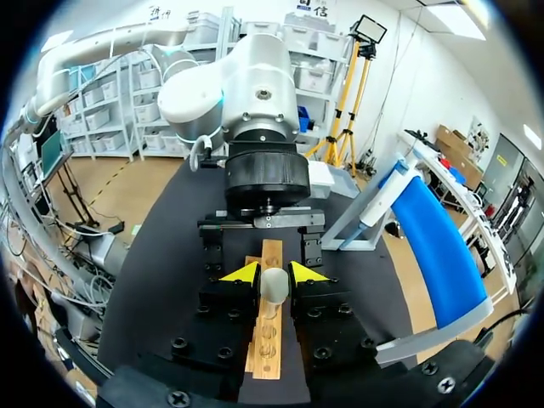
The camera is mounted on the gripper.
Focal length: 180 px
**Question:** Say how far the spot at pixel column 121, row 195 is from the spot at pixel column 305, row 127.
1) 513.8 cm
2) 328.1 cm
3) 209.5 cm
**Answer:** 3) 209.5 cm

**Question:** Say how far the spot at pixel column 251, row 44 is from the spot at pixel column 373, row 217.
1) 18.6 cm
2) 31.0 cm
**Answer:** 2) 31.0 cm

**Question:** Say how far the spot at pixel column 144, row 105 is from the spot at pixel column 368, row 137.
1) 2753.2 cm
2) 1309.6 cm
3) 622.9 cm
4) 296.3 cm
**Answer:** 4) 296.3 cm

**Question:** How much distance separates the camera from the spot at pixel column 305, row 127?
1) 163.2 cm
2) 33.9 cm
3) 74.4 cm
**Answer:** 1) 163.2 cm

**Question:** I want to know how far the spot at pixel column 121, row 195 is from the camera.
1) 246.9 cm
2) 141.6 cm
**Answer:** 2) 141.6 cm

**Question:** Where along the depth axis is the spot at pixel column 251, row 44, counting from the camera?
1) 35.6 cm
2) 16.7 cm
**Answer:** 2) 16.7 cm

